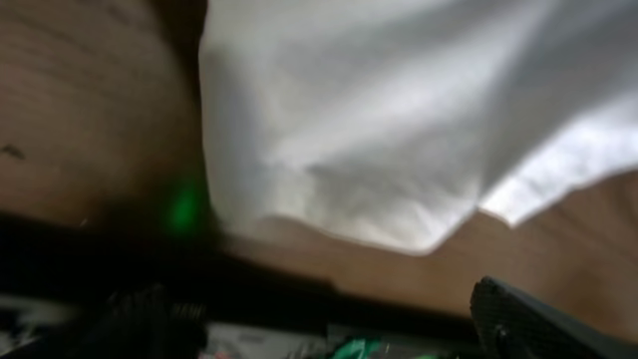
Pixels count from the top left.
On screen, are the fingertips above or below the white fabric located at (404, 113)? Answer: Below
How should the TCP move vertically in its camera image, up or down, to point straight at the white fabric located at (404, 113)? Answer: Up
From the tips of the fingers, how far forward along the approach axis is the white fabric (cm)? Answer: 3.7 centimetres
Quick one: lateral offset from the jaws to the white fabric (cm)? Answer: Right: 2.8 centimetres
